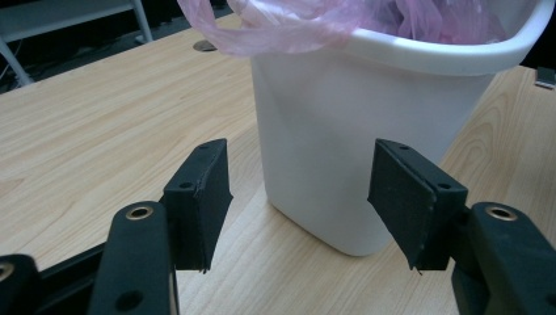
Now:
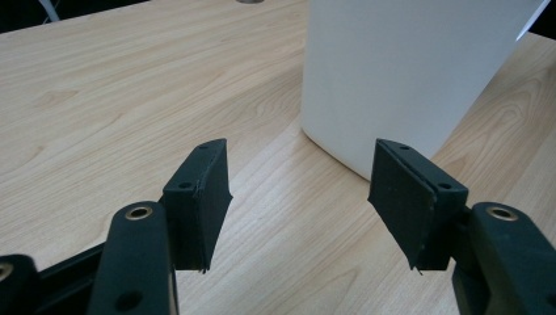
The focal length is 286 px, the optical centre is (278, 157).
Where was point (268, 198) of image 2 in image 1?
[236, 291]
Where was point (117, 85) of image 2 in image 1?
[67, 167]
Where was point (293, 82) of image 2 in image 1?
[256, 140]
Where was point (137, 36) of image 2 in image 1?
[90, 102]
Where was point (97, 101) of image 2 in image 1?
[45, 190]
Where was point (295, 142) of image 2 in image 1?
[262, 215]
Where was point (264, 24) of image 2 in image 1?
[224, 74]
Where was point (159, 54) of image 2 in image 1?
[114, 122]
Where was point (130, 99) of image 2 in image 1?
[82, 182]
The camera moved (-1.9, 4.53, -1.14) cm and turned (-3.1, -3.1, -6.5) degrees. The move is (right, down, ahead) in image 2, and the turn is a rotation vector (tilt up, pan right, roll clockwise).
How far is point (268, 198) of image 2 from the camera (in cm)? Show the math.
Same point in image 1: (236, 291)
Lens distortion: small
With the camera's turn undone = (236, 291) rotated by (3.1, 3.1, 6.5) degrees = (239, 267)
Disparity in y = 267 - 198 = 69 px
Pixels from centre = 267 - 157 = 110 px
Depth = (focal length × move down - pixels from centre × move ahead) / disparity = (286 × 4.53 - 110 × (-1.14)) / 69 = (1295.58 - (-125.4)) / 69 = 1420.98 / 69 = 20.6 cm
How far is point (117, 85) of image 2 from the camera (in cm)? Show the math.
Same point in image 1: (67, 167)
Lens distortion: small
With the camera's turn undone = (67, 167) rotated by (3.1, 3.1, 6.5) degrees = (91, 129)
Disparity in y = 129 - 85 = 44 px
Pixels from centre = 129 - 157 = -28 px
Depth = (focal length × move down - pixels from centre × move ahead) / disparity = (286 × 4.53 - (-28) × (-1.14)) / 44 = (1295.58 - 31.92) / 44 = 1263.66 / 44 = 28.7 cm
